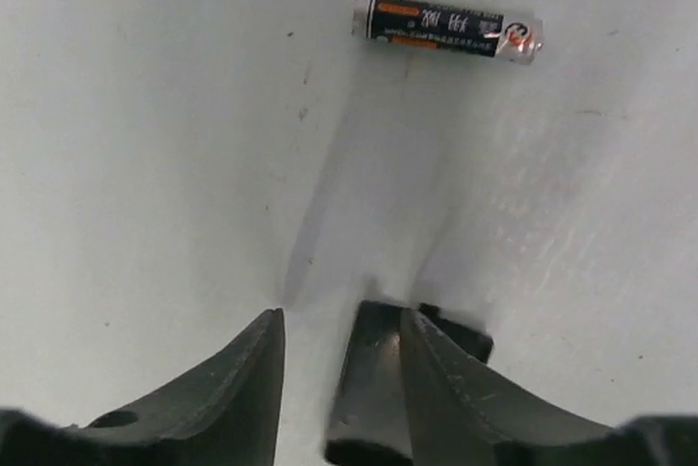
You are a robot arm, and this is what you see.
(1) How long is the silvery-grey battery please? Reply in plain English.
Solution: I'd say 4.2 centimetres.
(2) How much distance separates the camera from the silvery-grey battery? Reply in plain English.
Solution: Roughly 11.5 centimetres.
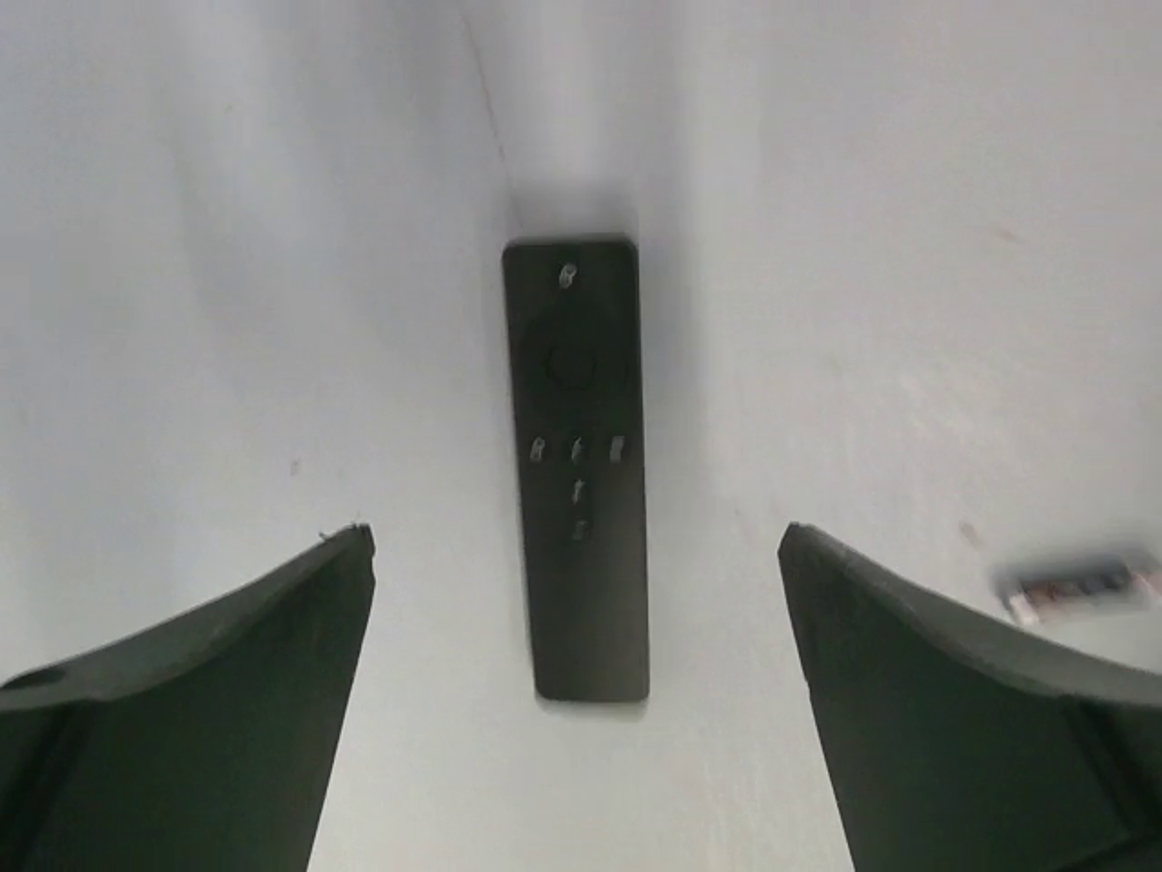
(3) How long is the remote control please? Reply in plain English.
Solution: I'd say 14.7 centimetres.
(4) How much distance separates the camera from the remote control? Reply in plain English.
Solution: Roughly 20.1 centimetres.
